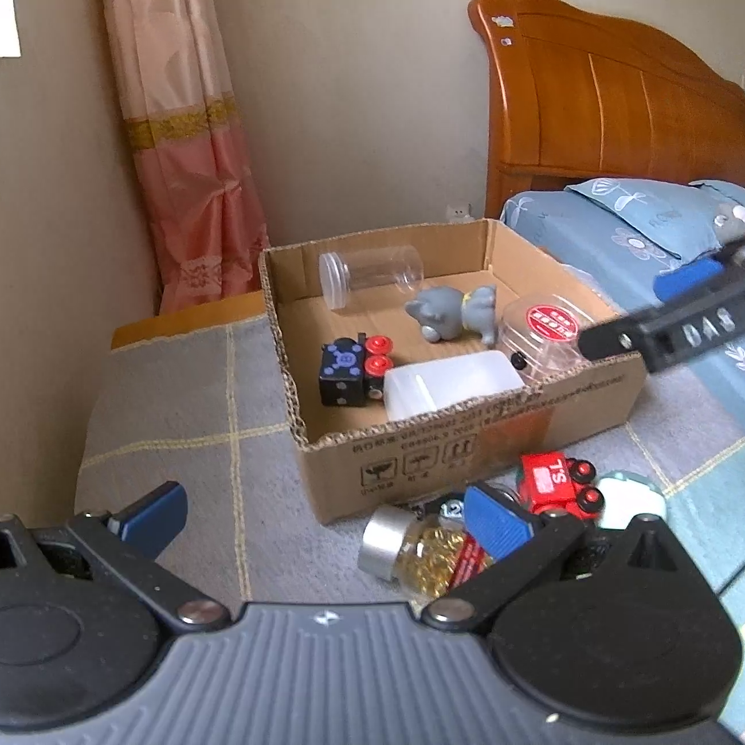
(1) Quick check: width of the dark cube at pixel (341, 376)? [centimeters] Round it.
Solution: Around 3 cm, I'd say.
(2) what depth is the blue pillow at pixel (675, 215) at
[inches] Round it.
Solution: It's roughly 29 in from the lens.
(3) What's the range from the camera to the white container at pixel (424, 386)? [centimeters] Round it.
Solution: 25 cm, roughly.
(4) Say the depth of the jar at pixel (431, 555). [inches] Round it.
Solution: Depth: 8 in.
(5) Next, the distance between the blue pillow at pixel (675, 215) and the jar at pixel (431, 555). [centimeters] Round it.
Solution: 111 cm
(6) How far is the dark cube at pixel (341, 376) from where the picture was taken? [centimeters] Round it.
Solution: 28 cm.
